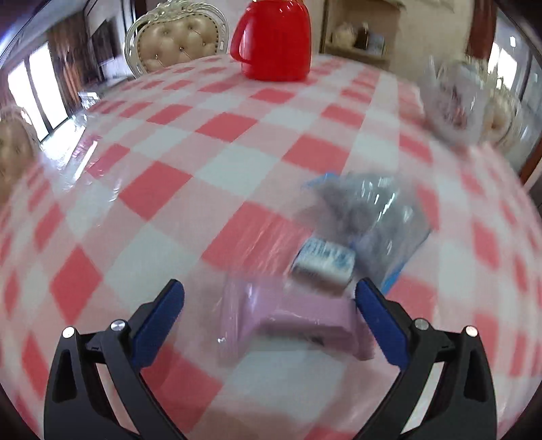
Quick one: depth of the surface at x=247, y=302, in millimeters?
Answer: around 99mm
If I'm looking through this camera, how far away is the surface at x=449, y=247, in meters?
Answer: around 0.137m
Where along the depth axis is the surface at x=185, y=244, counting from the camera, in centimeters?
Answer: around 13.5cm
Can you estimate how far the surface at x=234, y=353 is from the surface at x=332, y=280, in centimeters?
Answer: around 6.9cm
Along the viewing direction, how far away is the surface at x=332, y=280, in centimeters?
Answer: around 11.1cm
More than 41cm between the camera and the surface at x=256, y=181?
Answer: no
